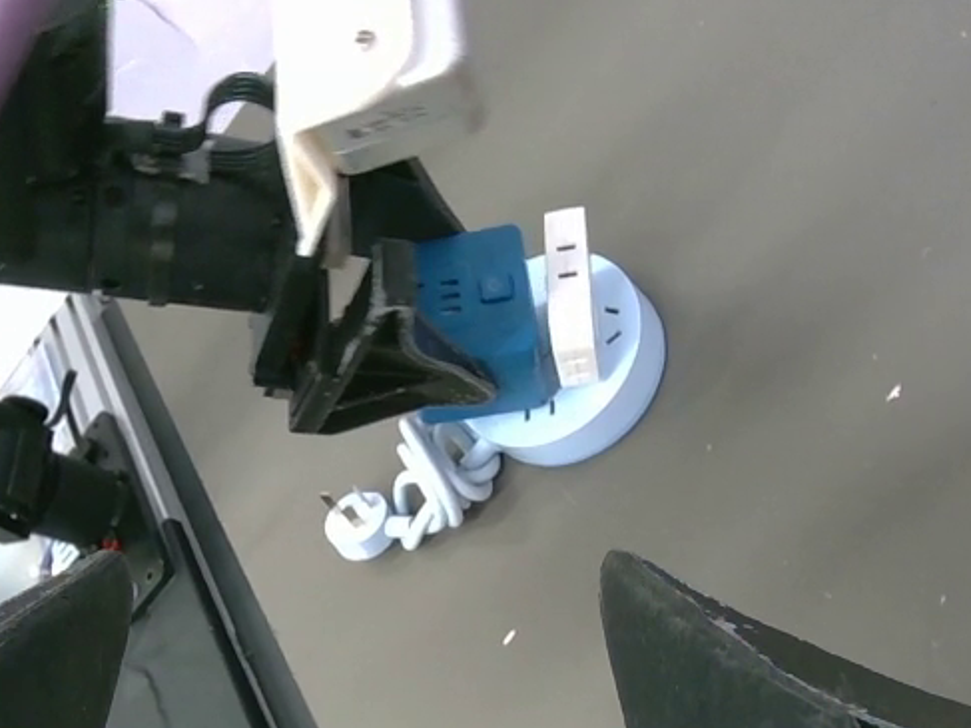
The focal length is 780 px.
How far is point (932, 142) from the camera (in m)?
0.311
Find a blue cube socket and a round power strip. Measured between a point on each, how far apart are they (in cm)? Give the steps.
Blue cube socket: at (471, 274), depth ≈ 31.2 cm
Round power strip: at (591, 415), depth ≈ 33.8 cm
Difference in the image plane ≈ 7.8 cm
Depth difference = 33.8 - 31.2 = 2.6 cm
Total distance = sqrt(difference in the image plane^2 + depth difference^2) = sqrt(7.8^2 + 2.6^2) = 8.2 cm
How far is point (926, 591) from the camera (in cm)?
26.6
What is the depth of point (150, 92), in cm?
71.9
